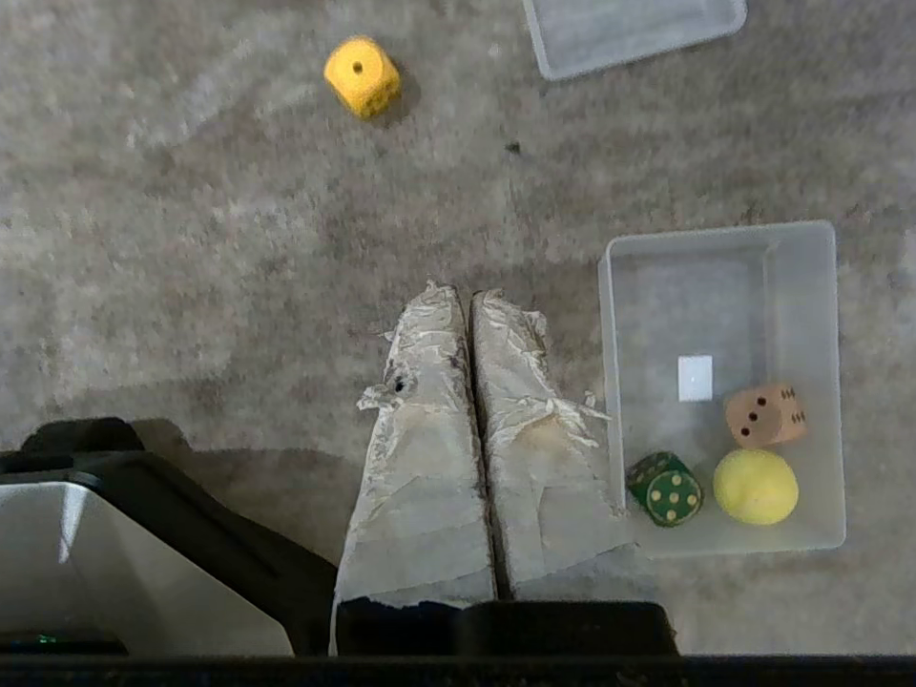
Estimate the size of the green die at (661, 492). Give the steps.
Actual span: about 4.9 cm
Edge pixels: (643, 506), (689, 471)
Apparent span = sqrt((689 - 643)^2 + (506 - 471)^2) = 58 px
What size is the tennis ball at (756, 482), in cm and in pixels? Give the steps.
Actual span: about 6.4 cm
Edge pixels: (756, 449), (756, 524)
Apparent span = 524 - 449 = 75 px
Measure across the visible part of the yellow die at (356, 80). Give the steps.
Actual span: about 5.3 cm
Edge pixels: (338, 94), (388, 57)
Apparent span = sqrt((388 - 338)^2 + (94 - 57)^2) = 62 px
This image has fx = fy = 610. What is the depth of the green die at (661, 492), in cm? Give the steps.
Depth = focal length * actual span / apparent span = 610 * 4.9 / 58 = 51.5 cm
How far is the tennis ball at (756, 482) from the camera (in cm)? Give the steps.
Depth = focal length * actual span / apparent span = 610 * 6.4 / 75 = 52.1 cm
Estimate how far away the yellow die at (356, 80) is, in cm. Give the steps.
Depth = focal length * actual span / apparent span = 610 * 5.3 / 62 = 52.1 cm
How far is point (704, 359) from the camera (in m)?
0.565
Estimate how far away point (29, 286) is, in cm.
61.3
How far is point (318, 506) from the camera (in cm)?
60.4
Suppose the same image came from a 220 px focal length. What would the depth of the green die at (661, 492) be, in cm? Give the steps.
Depth = focal length * actual span / apparent span = 220 * 4.9 / 58 = 18.6 cm
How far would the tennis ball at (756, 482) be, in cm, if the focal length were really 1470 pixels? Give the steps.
Depth = focal length * actual span / apparent span = 1470 * 6.4 / 75 = 125.4 cm
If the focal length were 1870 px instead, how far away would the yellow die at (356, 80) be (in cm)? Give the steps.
Depth = focal length * actual span / apparent span = 1870 * 5.3 / 62 = 159.9 cm
